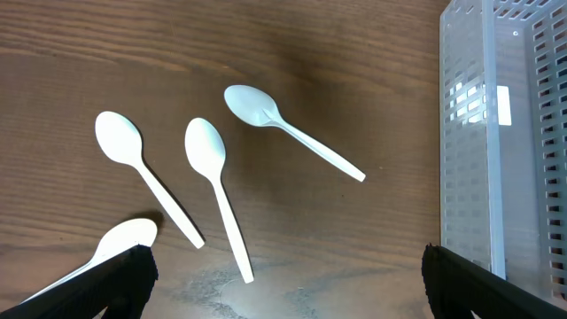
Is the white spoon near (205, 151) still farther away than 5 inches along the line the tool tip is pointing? yes
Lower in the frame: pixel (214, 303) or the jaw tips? pixel (214, 303)
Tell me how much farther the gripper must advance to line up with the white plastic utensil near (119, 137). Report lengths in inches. 7.6 inches
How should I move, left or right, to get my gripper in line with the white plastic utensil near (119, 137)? left
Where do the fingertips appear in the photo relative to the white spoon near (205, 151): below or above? below
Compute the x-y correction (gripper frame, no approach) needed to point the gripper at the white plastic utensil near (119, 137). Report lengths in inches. left by 6.5 inches, down by 1.3 inches
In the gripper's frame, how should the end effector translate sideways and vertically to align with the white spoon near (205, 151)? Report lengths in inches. left by 3.1 inches, down by 1.8 inches
